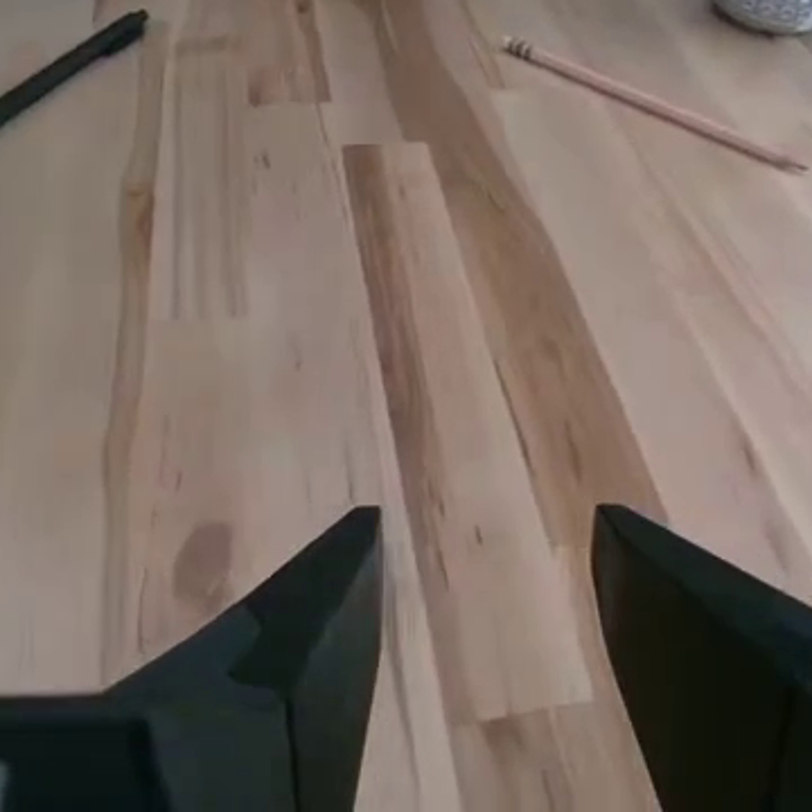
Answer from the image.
In a left-right mirrored copy of this photo, which side shows the thin wooden pencil @ column 693, row 122, right or left?
left
Shifting my gaze from the black pen @ column 122, row 32 to the thin wooden pencil @ column 693, row 122 in this shot, do my eyes move left or right?
right
To make the centring error on the black pen @ column 122, row 32 worse, should the camera be rotated left or right?
right
